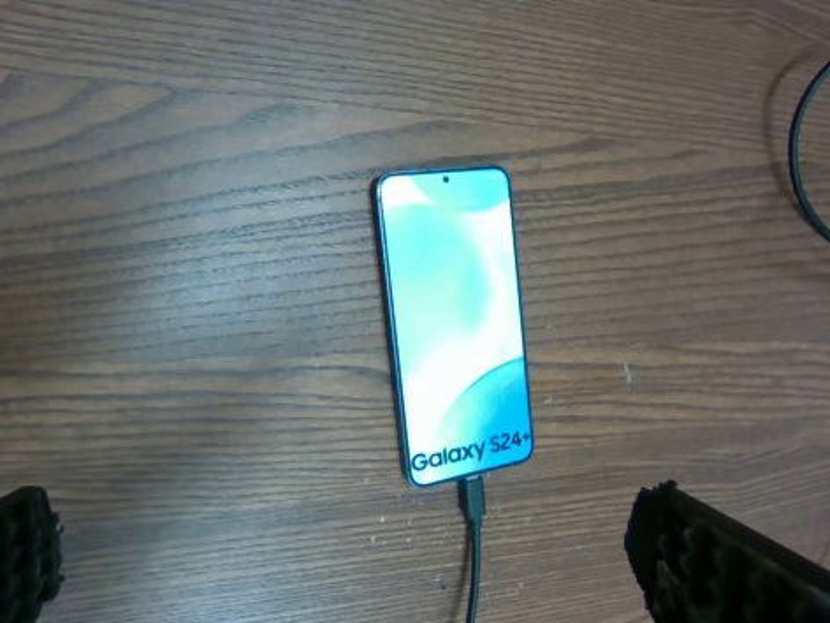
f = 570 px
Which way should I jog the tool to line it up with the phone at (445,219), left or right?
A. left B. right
B
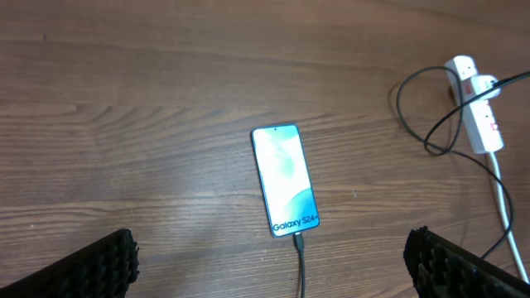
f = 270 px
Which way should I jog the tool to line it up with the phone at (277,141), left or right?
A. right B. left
A
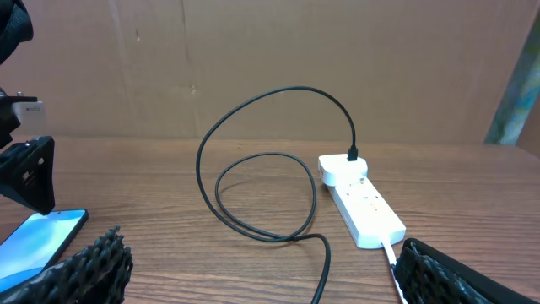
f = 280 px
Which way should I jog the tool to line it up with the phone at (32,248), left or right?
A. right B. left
B
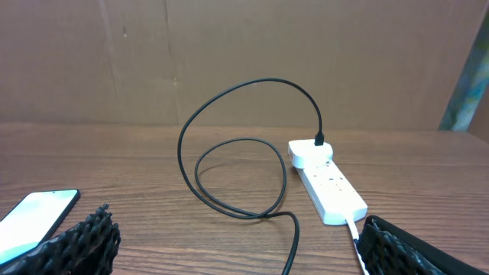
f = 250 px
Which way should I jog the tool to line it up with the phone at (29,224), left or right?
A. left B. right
A
